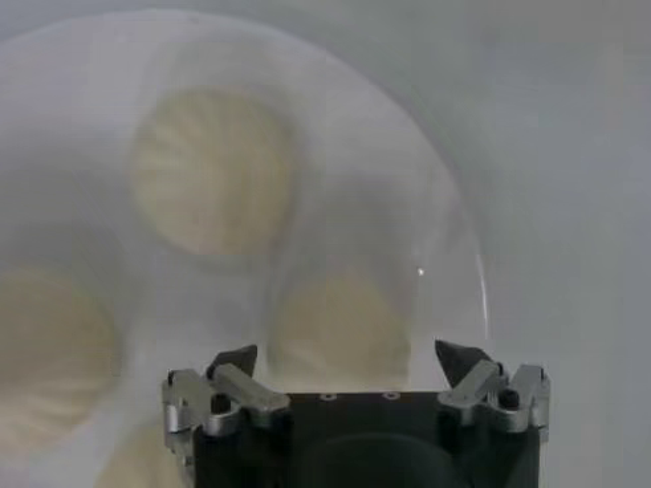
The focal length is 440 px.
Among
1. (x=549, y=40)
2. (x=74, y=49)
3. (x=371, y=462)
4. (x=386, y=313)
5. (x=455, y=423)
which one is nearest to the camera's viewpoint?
(x=371, y=462)

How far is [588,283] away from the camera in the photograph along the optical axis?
30.4 cm

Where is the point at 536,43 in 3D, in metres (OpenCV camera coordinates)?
(0.142, -0.135, 0.293)

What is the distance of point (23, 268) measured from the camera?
0.21 meters

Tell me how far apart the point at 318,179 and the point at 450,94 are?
10.4cm

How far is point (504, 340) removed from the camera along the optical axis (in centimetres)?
28.5

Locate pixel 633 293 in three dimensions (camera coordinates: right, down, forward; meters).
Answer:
(0.226, 0.037, 0.316)

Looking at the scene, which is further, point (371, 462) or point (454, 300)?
point (454, 300)

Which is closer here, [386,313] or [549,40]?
[386,313]

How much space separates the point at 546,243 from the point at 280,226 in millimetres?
183

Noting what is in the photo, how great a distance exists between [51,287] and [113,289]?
2.8 cm

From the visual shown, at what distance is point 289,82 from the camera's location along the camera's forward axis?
0.24 metres

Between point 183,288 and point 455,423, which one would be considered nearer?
point 455,423

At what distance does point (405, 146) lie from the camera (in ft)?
0.85

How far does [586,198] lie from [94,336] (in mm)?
322

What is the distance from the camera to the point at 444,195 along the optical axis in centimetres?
26.6

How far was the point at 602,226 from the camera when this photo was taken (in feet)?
1.01

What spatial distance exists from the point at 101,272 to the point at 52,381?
58mm

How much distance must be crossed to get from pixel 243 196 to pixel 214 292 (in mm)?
54

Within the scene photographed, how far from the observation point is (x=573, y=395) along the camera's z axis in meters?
0.30

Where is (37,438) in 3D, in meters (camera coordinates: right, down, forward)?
(-0.141, 0.095, 0.212)

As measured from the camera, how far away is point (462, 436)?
0.14m

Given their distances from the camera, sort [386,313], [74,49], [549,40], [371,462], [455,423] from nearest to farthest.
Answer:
[371,462], [455,423], [74,49], [386,313], [549,40]
